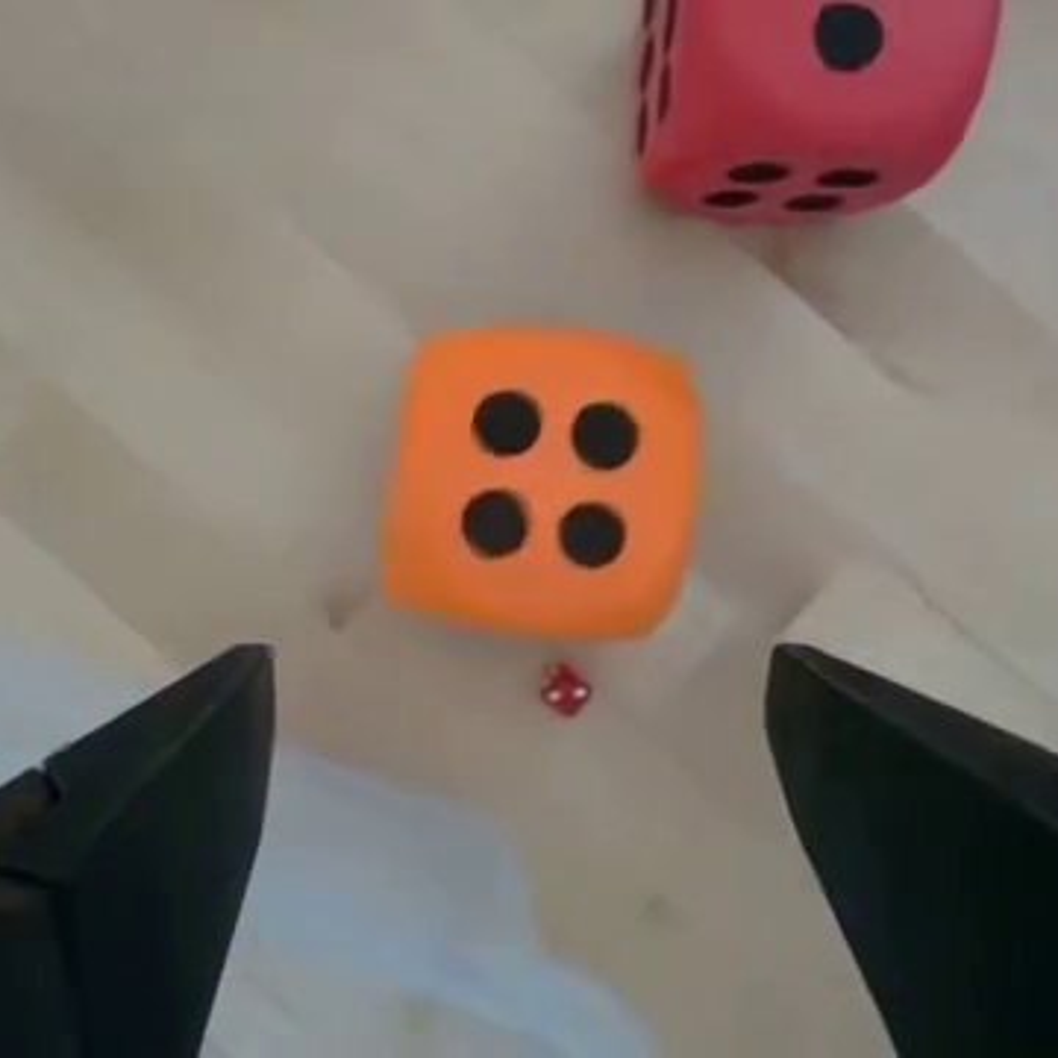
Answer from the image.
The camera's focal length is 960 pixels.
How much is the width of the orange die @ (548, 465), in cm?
It measures about 8 cm.

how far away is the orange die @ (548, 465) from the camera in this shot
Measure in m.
It's about 0.25 m away.

